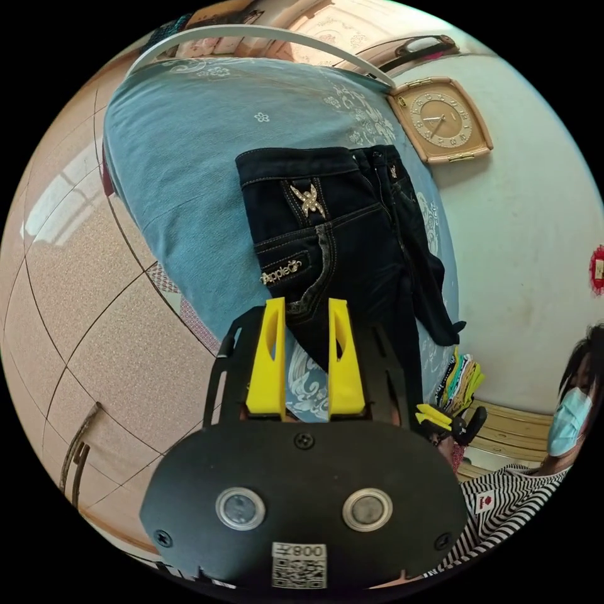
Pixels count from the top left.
1. For my depth test, please say which of the surface at column 304, row 180 and the surface at column 402, row 289 is the farther object.
the surface at column 402, row 289
2. Going by depth from the camera, is the surface at column 211, row 209 the nearer one relative to the surface at column 390, row 257?
yes
3. How far away does the surface at column 334, row 182 sit from the point where this was shot?
10.4 in
